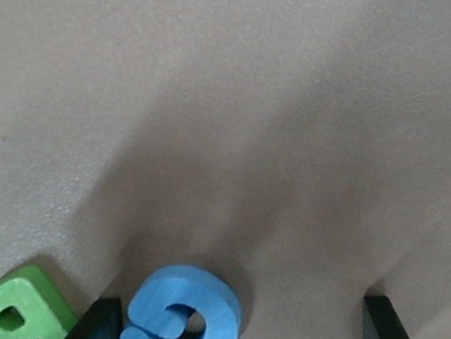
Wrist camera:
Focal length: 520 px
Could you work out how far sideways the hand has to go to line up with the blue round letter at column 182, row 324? 1.5 cm left, roughly.
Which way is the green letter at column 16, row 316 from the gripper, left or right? Going by the photo, left.
